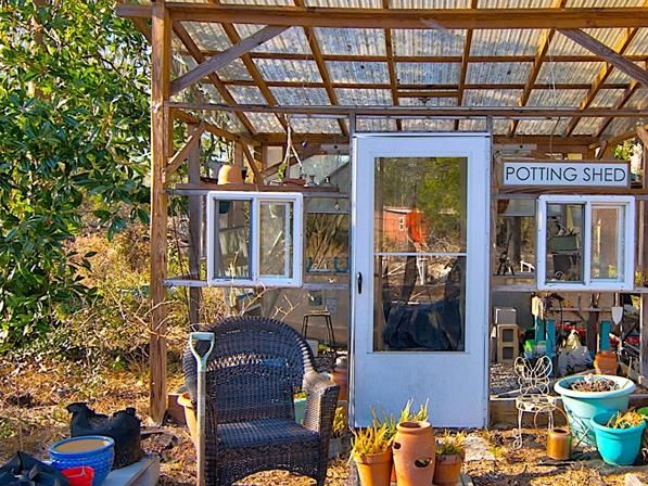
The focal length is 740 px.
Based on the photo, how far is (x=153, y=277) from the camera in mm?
5496

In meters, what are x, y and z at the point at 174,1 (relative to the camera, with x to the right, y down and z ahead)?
(-1.07, -1.76, 5.52)

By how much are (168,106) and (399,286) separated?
212cm

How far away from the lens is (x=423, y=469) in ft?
10.8

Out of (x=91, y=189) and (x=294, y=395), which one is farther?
(x=91, y=189)

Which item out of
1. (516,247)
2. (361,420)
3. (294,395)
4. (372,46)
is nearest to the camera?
(294,395)

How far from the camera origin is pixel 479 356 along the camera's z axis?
5321mm

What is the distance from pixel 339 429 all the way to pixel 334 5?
9.89 feet

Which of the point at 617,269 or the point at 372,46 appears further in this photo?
the point at 372,46

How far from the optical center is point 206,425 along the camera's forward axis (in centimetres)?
380

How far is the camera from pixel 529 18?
5.36 meters

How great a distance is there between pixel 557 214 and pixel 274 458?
2868 mm

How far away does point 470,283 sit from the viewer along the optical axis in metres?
5.31

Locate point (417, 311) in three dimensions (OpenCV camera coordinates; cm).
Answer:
(69, 50, 537)

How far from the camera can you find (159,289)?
550 centimetres

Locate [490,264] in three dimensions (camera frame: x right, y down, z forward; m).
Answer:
(1.21, 0.16, 5.29)

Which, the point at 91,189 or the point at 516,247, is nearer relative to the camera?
the point at 91,189

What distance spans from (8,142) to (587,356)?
5.21 meters

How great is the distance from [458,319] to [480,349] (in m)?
0.27

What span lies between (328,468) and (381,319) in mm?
1151

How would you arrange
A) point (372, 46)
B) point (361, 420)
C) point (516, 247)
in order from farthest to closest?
point (516, 247) > point (372, 46) > point (361, 420)

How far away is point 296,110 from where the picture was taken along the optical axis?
18.3ft

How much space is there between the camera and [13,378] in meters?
6.85
